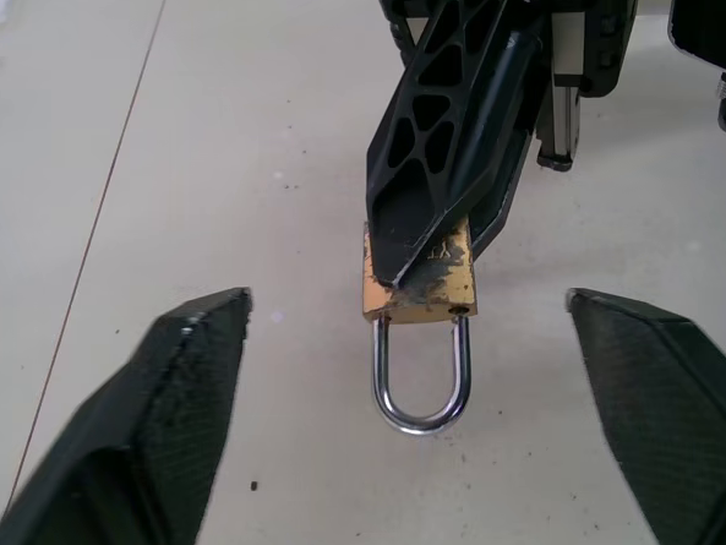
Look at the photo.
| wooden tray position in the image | no wooden tray visible |
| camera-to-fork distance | no fork in view |
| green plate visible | no |
